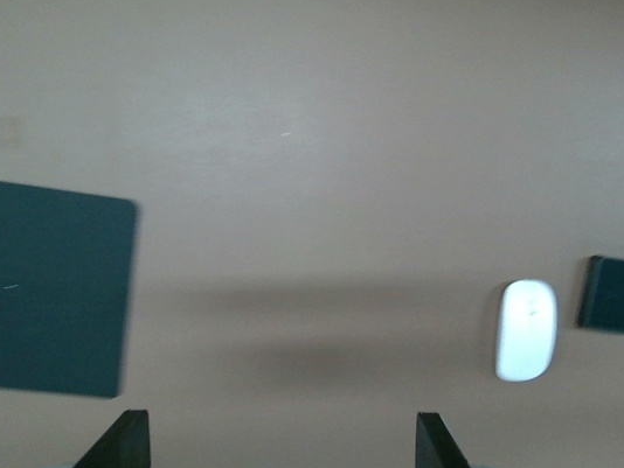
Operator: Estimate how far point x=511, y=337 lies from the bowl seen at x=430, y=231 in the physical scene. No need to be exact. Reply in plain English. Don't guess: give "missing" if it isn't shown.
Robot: missing
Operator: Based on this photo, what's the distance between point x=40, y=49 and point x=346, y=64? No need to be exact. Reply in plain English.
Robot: The distance of point x=40, y=49 from point x=346, y=64 is about 29 cm.
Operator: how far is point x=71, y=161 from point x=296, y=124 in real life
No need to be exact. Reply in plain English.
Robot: The distance from point x=296, y=124 to point x=71, y=161 is 22 cm.
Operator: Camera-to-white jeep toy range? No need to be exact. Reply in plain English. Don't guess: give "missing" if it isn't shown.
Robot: missing
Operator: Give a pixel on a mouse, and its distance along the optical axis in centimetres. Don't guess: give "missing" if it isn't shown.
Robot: x=527, y=329, 48 cm
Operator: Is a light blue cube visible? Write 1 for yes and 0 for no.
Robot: 0
